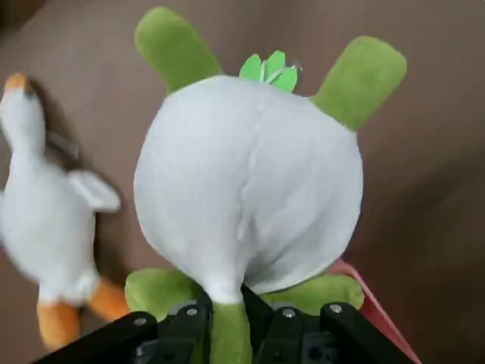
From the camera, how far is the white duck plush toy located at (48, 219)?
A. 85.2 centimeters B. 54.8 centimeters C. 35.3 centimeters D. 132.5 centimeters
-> C
